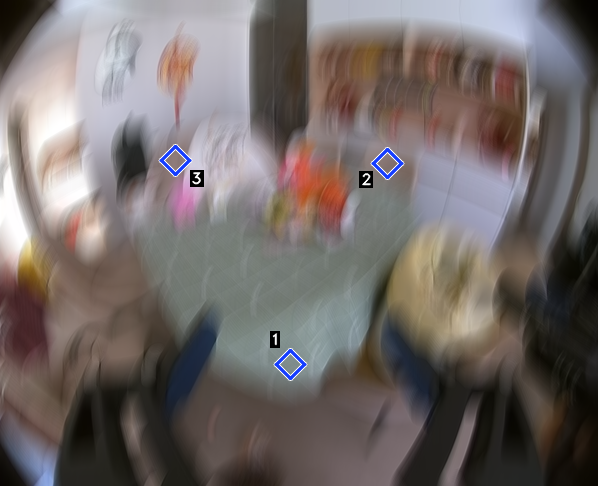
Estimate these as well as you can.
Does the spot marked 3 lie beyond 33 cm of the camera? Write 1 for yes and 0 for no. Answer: 1
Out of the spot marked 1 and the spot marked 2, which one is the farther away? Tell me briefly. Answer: That would be the spot marked 2.
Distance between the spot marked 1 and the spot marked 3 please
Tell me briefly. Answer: Close to 83.7 cm.
